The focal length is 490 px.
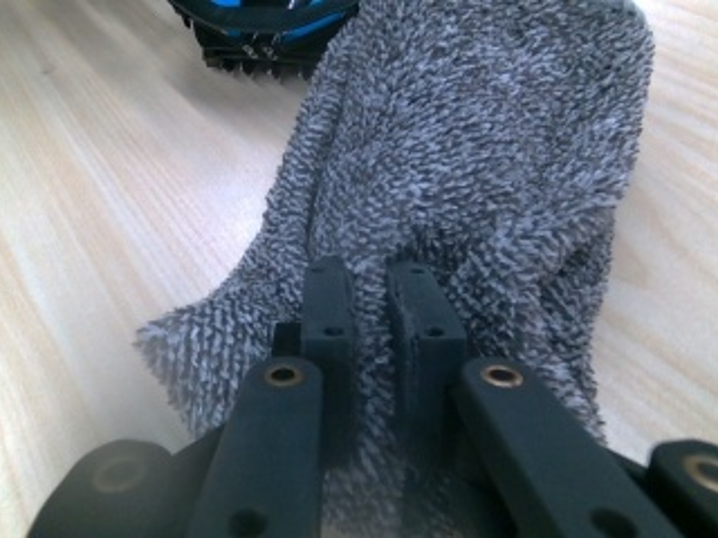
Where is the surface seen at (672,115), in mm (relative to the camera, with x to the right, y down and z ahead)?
(99, -49, 161)

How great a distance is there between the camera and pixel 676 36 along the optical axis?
17.8 centimetres

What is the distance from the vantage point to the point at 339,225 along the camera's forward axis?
9.5 cm

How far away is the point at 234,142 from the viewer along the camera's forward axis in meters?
0.164

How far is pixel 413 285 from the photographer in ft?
0.262

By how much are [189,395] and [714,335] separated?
0.409 ft

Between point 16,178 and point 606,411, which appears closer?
point 606,411

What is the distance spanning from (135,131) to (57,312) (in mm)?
71

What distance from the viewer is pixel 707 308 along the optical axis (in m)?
0.129

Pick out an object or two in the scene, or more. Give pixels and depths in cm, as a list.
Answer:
- grey terry cloth (474, 144): 9.4 cm

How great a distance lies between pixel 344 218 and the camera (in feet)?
0.313

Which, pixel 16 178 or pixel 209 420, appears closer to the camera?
pixel 209 420

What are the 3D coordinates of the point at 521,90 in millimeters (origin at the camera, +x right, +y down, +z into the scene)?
(33, -36, 101)

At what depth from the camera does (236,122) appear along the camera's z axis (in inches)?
6.63

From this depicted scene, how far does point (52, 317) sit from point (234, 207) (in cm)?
6.2

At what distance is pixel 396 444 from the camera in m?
0.076

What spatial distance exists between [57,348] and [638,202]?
17.0cm

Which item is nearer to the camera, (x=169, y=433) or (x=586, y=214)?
(x=586, y=214)
